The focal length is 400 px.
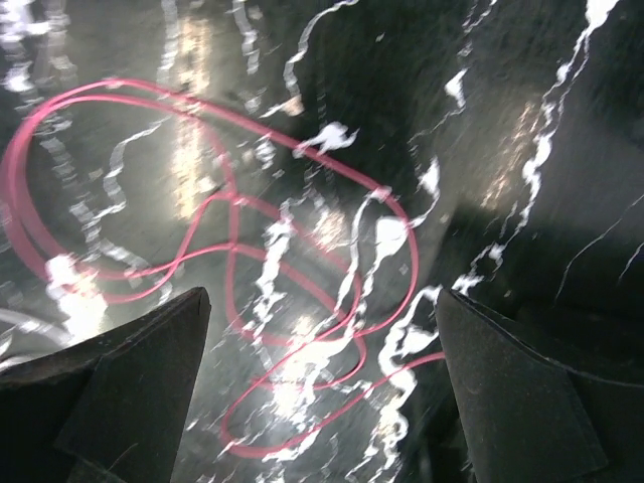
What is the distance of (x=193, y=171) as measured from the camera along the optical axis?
0.16 m

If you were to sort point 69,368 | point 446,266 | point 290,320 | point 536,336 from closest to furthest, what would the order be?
1. point 69,368
2. point 536,336
3. point 446,266
4. point 290,320

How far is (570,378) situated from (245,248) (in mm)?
135

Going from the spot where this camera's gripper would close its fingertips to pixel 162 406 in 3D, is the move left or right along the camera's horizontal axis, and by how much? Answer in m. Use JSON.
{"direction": "left", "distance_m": 0.042}

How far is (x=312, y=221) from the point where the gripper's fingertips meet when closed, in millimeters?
35

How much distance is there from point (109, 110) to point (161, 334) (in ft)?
0.31

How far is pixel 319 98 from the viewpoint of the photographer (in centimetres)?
14.1

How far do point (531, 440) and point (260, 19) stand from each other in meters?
0.14

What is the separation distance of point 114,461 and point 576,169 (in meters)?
0.17

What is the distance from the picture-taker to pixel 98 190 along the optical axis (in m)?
0.17

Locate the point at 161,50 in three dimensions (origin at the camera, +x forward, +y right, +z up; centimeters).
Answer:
(13.7, -5.8, 6.8)

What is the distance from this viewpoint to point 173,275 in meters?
0.19

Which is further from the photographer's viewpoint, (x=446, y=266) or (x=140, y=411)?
(x=446, y=266)

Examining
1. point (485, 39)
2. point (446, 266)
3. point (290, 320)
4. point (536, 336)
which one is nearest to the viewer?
point (536, 336)

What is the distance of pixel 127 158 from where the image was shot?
0.519 ft

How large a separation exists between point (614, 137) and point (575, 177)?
0.02 metres

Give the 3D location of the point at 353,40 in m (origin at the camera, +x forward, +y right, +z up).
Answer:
(0.131, 0.009, 0.069)

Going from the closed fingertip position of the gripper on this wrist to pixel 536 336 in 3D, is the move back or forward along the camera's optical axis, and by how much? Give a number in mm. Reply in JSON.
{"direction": "back", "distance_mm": 53}

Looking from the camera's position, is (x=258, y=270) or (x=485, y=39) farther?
(x=258, y=270)

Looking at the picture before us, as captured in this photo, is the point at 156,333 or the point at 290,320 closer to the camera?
the point at 156,333

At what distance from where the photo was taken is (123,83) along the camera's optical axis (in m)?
0.14

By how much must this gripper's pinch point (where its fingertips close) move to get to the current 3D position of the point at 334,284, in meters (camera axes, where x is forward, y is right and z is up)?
(0.033, 0.006, 0.002)

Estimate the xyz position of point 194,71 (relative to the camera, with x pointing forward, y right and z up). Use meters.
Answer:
(0.140, -0.047, 0.062)

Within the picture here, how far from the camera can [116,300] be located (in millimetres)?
197

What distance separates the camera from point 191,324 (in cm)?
12.9

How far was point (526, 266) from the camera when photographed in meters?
0.17

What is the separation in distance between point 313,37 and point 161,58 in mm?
54
